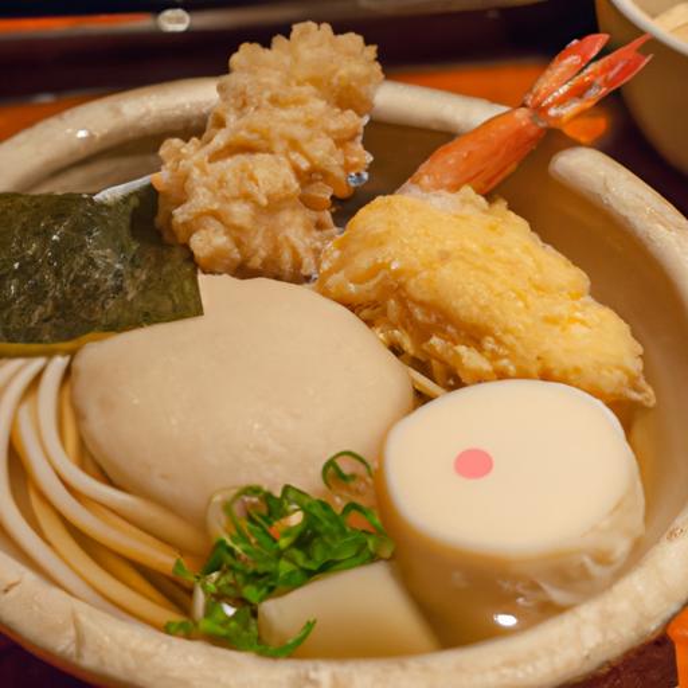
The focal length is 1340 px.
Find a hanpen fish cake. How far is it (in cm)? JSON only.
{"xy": [237, 394], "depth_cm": 33.8}
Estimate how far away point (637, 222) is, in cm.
37.9
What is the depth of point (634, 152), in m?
0.491
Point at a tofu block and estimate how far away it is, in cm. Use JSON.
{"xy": [508, 504], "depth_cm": 30.6}
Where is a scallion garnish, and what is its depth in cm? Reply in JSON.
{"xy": [281, 554], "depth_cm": 30.9}
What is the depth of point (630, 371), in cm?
34.7
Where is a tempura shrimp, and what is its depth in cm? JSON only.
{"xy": [488, 258], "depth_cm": 36.1}
